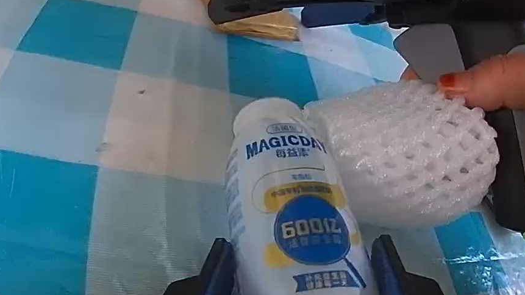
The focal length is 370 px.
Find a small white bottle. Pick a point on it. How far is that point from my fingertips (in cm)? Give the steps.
Where the fingertips would meet: pixel (302, 250), depth ~ 13.1 cm
Small white bottle: pixel (307, 286), depth ~ 9.6 cm
Ahead = object depth - fingertip depth = 9.6 - 13.1 = -3.5 cm
Right of the fingertips ~ 0.1 cm
Down from the fingertips ~ 0.1 cm
Straight-line distance = sqrt(ahead**2 + right**2 + down**2) = sqrt((-3.5)**2 + 0.1**2 + 0.1**2) = 3.5 cm
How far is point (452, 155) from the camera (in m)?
0.128
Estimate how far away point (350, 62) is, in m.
0.271
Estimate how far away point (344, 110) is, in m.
0.137
